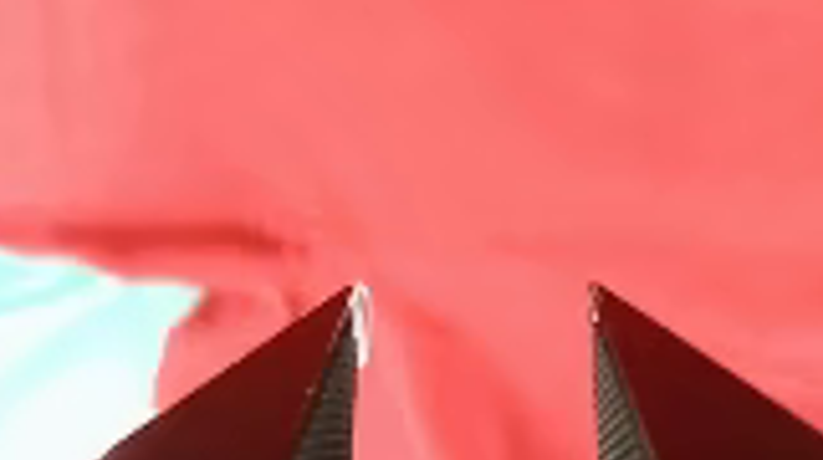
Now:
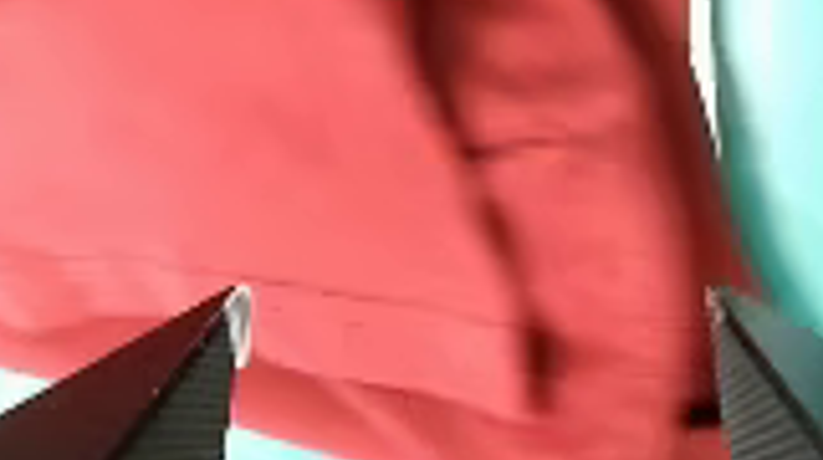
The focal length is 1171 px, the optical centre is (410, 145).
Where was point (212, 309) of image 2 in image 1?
on the gripper
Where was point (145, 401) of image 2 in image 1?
on the gripper
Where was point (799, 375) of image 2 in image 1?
on the gripper
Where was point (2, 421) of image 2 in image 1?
on the gripper
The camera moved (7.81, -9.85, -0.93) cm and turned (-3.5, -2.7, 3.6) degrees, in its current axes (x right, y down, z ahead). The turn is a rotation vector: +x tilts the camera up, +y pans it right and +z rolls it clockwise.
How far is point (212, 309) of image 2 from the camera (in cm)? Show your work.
In image 1: it moves with the camera, so can't triangulate
Depth ~ 15.9 cm
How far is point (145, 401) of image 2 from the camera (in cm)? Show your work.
In image 1: it moves with the camera, so can't triangulate
Depth ~ 13.1 cm
